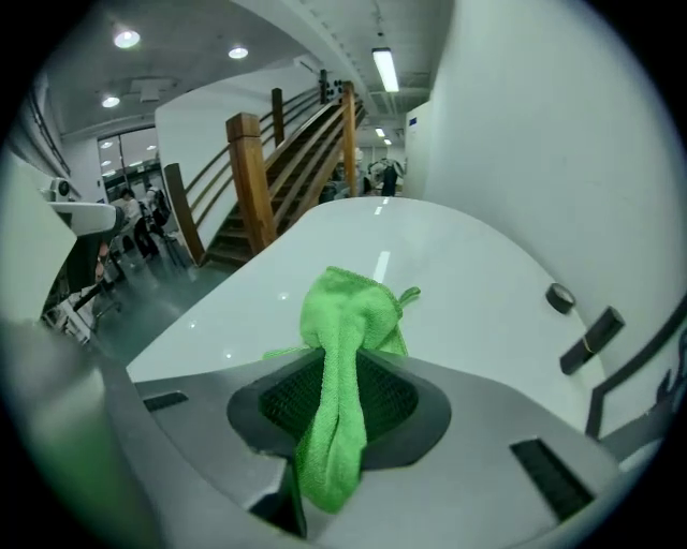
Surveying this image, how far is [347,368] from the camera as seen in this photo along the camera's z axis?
0.098 metres

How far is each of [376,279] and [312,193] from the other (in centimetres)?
181.0

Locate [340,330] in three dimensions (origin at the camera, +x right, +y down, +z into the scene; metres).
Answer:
(-0.002, 0.042, 0.110)

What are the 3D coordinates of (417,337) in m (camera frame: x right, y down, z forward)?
(0.063, 0.057, 0.127)

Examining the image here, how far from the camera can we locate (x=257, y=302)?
172 mm

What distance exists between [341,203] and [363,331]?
0.580m

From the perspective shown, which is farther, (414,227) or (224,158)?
(224,158)

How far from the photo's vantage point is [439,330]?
0.422ft

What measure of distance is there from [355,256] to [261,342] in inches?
6.82

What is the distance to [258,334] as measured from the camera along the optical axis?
5.41 inches

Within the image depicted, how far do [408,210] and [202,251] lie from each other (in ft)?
7.683

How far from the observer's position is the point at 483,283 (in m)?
0.173

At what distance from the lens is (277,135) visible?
7.411 feet

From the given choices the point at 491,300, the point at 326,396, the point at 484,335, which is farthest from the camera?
the point at 491,300

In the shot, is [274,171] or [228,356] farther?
[274,171]

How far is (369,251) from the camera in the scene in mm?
260

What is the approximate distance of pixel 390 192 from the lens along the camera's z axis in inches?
125.87

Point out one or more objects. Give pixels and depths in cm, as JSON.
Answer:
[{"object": "cloth", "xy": [347, 353], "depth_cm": 10.2}, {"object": "tabletop", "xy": [429, 248], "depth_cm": 26.0}]
